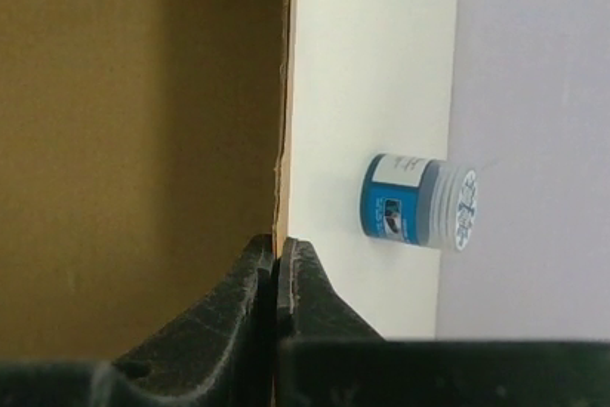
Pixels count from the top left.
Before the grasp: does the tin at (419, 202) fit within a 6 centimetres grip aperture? no
